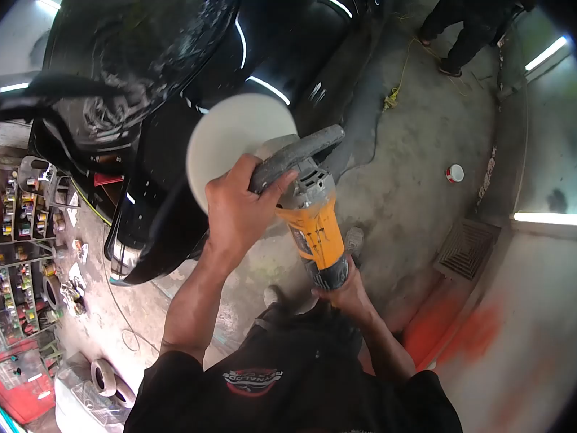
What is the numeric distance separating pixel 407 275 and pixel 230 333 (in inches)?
52.58

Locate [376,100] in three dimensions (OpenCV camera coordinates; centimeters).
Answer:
(60.4, -79.1, 128.4)

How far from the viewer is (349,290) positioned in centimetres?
39.5

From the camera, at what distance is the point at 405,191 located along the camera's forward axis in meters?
1.29

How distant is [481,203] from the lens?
4.003ft

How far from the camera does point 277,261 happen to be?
1355mm

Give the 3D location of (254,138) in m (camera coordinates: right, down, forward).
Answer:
(-0.057, -0.133, 0.358)

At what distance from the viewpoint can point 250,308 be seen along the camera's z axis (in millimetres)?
1440

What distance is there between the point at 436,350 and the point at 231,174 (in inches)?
49.14

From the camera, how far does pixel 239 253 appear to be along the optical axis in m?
0.26

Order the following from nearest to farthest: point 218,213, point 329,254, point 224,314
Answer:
point 218,213, point 329,254, point 224,314

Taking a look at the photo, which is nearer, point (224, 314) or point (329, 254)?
point (329, 254)

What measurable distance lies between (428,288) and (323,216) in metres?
1.38

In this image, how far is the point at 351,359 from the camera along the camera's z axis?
54.6 centimetres

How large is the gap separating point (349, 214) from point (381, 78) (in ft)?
3.27

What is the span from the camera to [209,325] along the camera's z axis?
305mm

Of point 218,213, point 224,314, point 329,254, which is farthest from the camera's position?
point 224,314

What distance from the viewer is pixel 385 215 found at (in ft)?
4.28

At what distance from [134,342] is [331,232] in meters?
2.65

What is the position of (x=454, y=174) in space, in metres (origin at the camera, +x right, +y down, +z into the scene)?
(1.139, -0.297, 1.191)

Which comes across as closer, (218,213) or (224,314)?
(218,213)

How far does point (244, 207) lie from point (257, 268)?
1285 mm
